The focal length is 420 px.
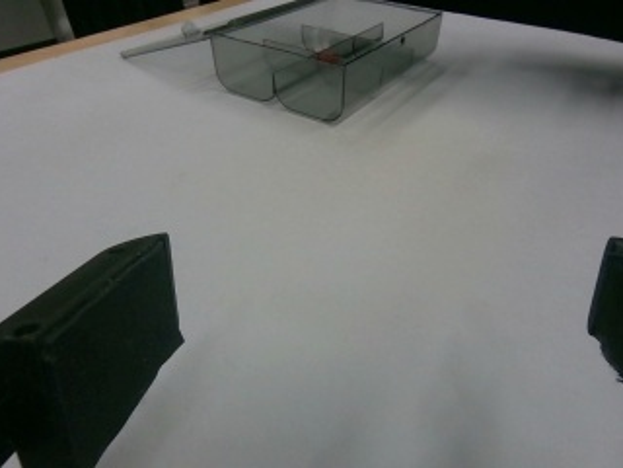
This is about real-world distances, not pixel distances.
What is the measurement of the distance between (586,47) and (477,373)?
468 millimetres

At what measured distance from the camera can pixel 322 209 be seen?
232 millimetres

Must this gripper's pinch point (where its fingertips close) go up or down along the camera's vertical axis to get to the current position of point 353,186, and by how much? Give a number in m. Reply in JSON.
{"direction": "up", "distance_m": 0.035}

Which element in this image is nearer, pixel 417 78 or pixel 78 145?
pixel 78 145

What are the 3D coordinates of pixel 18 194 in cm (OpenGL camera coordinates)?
(-16.2, 2.2, -24.4)

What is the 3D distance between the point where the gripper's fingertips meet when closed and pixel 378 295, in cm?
7.8

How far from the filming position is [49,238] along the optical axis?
8.50 inches

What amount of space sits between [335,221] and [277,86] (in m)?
0.143

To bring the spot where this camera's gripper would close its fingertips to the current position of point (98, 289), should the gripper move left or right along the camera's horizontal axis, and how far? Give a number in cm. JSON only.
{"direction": "left", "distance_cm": 5.4}

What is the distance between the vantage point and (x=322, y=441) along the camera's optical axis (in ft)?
0.453

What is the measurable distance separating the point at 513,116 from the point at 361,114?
0.121 metres

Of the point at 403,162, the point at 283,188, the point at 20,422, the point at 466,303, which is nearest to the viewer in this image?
the point at 20,422

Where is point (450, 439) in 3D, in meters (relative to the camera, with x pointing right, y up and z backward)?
(0.046, -0.068, -0.137)

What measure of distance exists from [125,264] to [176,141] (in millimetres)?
227

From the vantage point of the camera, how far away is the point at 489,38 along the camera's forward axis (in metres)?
0.473

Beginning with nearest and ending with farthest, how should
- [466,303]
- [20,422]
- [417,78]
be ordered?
1. [20,422]
2. [466,303]
3. [417,78]

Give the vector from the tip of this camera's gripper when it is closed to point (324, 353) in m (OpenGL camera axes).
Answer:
(-0.013, -0.040, -0.052)

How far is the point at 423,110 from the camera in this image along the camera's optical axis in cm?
32.7

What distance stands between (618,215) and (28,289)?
11.82 inches

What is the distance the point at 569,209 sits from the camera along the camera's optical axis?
23.0cm

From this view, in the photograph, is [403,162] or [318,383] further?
[403,162]

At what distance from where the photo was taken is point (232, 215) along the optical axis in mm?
228

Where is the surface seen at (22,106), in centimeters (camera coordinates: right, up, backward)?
(-21.8, 9.6, -33.2)

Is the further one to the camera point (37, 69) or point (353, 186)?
point (37, 69)

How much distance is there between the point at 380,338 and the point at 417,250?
5.7cm

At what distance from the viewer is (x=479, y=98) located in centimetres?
34.5

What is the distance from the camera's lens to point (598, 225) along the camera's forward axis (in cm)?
22.0
